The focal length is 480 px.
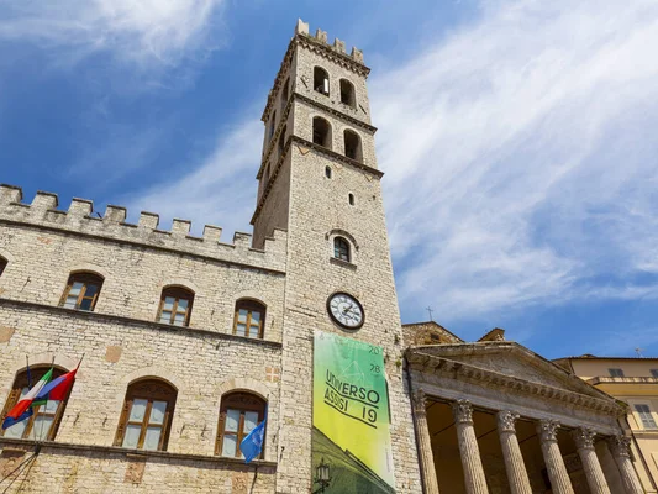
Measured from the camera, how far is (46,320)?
1315 centimetres

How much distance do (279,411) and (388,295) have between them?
6.79 meters

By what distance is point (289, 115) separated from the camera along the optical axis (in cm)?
2457

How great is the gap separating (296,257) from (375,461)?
7.40 m

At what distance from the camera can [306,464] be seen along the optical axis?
13148 millimetres

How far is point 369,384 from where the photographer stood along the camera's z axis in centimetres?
1554

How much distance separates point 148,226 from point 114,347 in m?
4.74

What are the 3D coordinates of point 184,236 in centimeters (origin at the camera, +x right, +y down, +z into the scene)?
(-496, -36, 1667)

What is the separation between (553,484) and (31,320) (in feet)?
59.2

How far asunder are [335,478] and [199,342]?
538 centimetres

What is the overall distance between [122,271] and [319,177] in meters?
9.48

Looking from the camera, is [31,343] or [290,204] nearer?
[31,343]

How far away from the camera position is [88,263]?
48.4 ft

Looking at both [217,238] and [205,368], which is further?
[217,238]

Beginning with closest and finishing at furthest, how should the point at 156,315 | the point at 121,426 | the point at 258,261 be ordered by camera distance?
the point at 121,426, the point at 156,315, the point at 258,261

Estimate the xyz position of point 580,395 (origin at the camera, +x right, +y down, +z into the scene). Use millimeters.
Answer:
(10573, 6243, 20373)

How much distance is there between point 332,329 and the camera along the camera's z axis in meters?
16.5

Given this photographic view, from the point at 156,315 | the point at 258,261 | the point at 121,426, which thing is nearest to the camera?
the point at 121,426

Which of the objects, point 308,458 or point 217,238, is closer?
point 308,458

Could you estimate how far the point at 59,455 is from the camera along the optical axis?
11235mm

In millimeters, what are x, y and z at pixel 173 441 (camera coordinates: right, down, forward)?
(-3941, 4925, 12285)

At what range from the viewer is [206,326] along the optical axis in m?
14.7

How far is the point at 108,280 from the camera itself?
1462 cm
